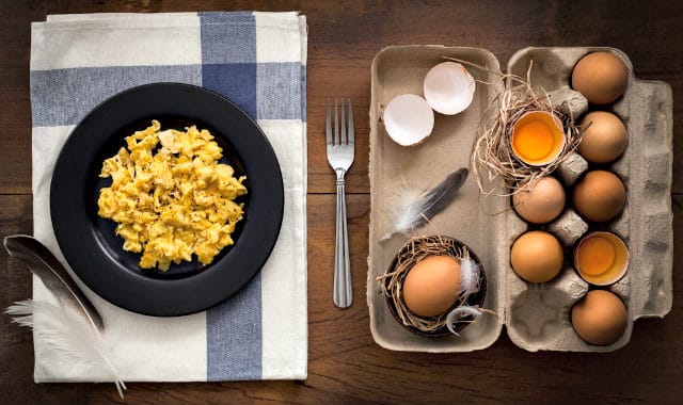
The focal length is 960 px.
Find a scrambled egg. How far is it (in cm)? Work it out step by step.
Position in the image: (171, 196)
Edge pixels: (126, 138), (218, 252)
Size in pixels = √((218 − 126)² + (252 − 138)²) = 146 px
True size ≈ 12.3 cm
Distance = focal length × true size ÷ size in pixels = 960 × 12.3 ÷ 146 = 80.9 cm
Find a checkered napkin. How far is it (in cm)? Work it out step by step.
Position in the image: (261, 95)
Edge pixels: (156, 15), (217, 379)
Size in pixels = √((217 − 156)² + (379 − 15)²) = 369 px
True size ≈ 32.1 cm
Distance = focal length × true size ÷ size in pixels = 960 × 32.1 ÷ 369 = 83.5 cm
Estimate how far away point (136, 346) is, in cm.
83.3
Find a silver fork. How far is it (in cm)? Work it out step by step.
Position in the image: (339, 167)
Edge pixels: (342, 99), (344, 306)
Size in pixels = √((344 − 342)² + (306 − 99)²) = 207 px
True size ≈ 17.9 cm
Distance = focal length × true size ÷ size in pixels = 960 × 17.9 ÷ 207 = 83.0 cm
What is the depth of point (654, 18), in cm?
84.5
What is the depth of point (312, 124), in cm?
84.3
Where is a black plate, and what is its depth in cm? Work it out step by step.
Position in the image: (99, 232)
Edge pixels: (72, 266), (261, 132)
Size in pixels = √((261 − 72)² + (266 − 132)²) = 232 px
True size ≈ 19.6 cm
Distance = focal length × true size ÷ size in pixels = 960 × 19.6 ÷ 232 = 81.1 cm
